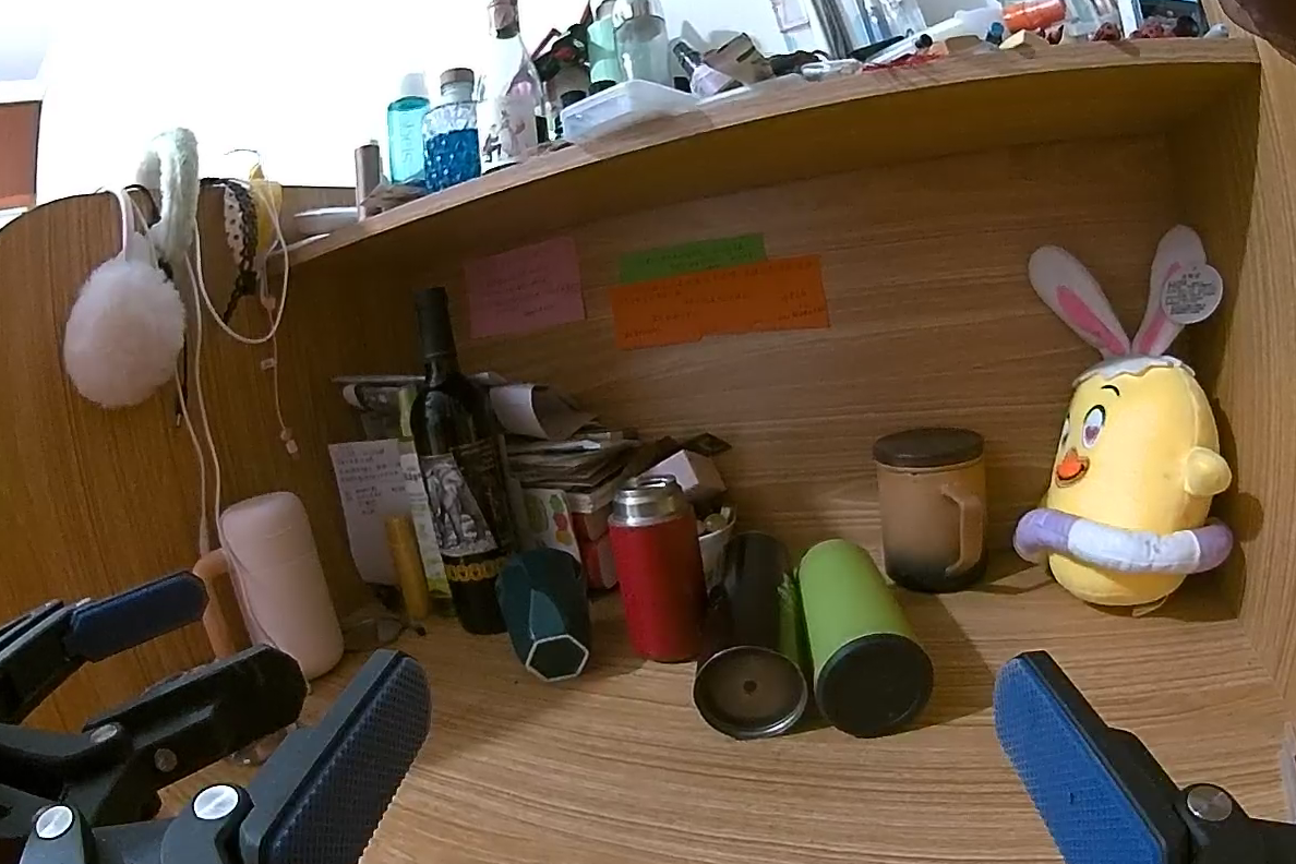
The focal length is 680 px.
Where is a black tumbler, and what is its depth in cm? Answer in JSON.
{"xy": [748, 688], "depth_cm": 37.3}
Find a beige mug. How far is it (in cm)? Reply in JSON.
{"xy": [930, 471], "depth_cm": 48.4}
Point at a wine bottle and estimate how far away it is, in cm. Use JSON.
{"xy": [457, 442], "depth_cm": 52.2}
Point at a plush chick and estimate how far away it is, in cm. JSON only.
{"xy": [1136, 462], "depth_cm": 37.2}
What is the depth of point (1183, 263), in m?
0.40
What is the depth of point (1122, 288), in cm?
47.0
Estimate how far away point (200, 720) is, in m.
0.10
